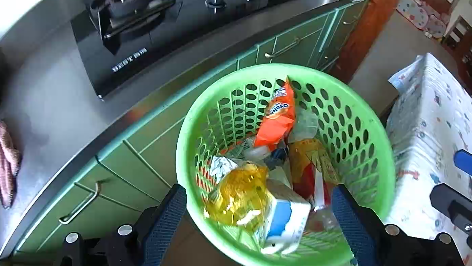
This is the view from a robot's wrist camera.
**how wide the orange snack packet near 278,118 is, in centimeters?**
I'd say 4.1 cm.

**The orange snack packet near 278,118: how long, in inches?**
3.6 in end to end.

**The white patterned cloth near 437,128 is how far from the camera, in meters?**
Close to 0.306 m.

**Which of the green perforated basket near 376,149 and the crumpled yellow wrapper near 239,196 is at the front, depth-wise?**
The crumpled yellow wrapper.

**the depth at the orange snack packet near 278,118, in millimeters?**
Its depth is about 257 mm.

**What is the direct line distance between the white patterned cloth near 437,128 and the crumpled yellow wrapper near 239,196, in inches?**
Around 15.7 in, point to point.

